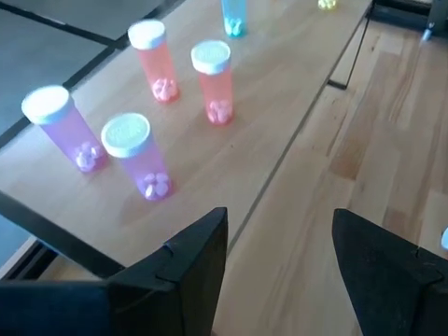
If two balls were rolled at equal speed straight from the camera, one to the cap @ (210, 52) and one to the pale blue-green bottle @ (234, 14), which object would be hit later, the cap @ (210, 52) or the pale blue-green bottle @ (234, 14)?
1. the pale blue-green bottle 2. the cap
1

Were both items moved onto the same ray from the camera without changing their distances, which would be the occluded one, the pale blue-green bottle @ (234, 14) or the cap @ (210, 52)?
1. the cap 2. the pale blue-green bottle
2

